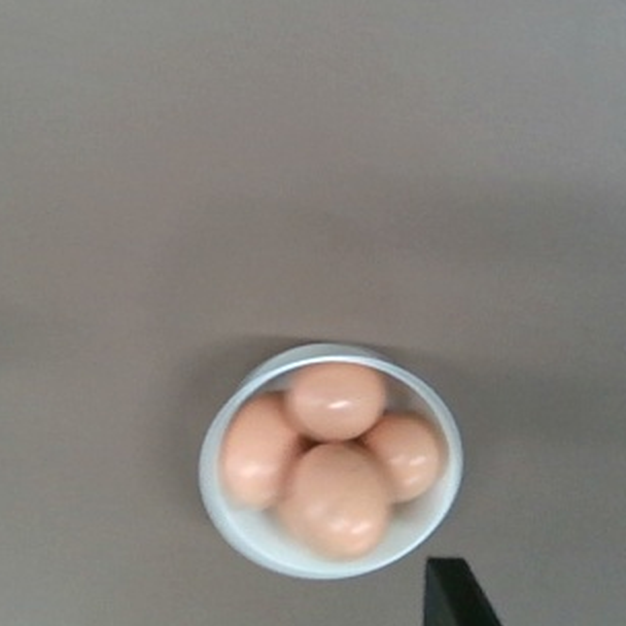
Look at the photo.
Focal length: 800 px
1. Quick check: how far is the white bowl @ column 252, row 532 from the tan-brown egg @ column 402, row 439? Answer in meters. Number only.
0.087
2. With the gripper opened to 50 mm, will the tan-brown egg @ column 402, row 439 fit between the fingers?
yes
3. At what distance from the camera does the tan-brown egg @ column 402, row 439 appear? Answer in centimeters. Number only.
37.3
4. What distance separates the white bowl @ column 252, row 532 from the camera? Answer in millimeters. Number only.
389
